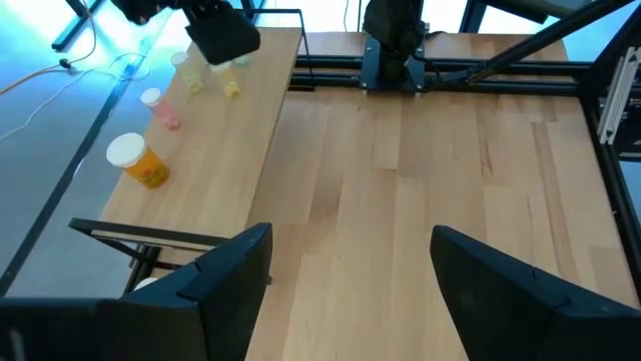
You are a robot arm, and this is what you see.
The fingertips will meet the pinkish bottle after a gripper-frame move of 24 centimeters to the left, 1 centimeter up and 35 centimeters forward.
